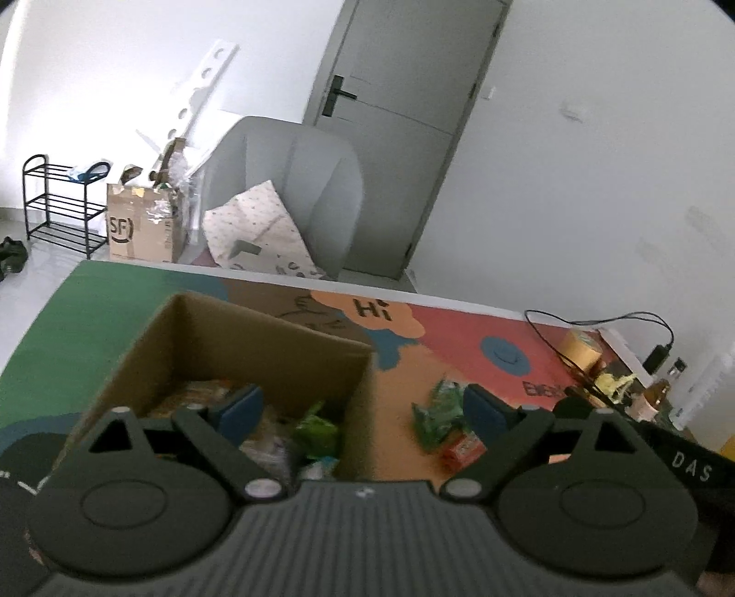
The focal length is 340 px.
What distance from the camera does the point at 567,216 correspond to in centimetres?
102.3

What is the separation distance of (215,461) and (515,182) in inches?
60.43

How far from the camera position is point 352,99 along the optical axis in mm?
1547

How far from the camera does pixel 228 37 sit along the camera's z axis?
119.7 cm

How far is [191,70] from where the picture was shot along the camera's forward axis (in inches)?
48.72

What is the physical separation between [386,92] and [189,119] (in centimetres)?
102.4

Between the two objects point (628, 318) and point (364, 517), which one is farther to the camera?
point (628, 318)

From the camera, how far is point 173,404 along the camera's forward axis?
0.664 feet

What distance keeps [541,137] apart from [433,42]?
2.782 feet

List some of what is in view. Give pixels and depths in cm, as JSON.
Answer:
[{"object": "green packet", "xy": [317, 430], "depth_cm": 23.6}]

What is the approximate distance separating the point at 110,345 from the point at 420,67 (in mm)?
1883

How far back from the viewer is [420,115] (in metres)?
1.66

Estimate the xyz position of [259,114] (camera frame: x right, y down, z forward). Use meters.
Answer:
(-0.531, -0.986, 1.490)

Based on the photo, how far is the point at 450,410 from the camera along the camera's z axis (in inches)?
12.22

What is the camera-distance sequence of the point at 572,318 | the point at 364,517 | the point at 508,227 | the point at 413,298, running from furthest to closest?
the point at 508,227 → the point at 572,318 → the point at 413,298 → the point at 364,517

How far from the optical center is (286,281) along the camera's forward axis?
47.4 cm

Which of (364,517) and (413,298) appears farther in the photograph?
(413,298)

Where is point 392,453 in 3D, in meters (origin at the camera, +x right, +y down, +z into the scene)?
(0.026, 0.134, 0.292)
